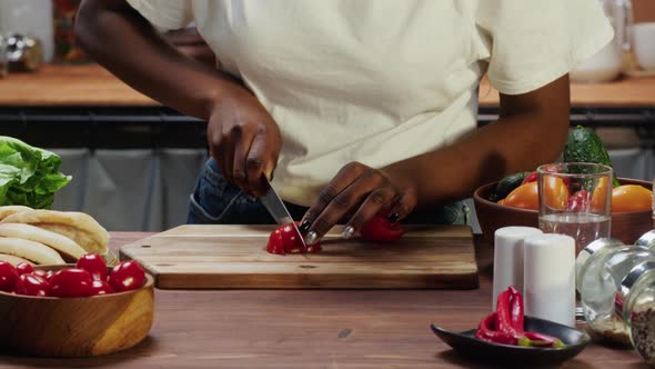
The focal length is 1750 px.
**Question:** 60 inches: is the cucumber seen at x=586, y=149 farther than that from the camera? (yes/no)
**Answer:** Yes

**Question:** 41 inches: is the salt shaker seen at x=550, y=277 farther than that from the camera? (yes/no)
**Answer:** Yes

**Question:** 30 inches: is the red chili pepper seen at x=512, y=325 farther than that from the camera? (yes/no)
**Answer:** Yes

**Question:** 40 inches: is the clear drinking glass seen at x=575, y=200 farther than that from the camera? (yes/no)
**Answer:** Yes

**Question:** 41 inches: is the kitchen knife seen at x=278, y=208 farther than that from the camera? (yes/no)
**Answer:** Yes

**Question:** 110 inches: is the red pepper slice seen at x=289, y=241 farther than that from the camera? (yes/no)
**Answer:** No

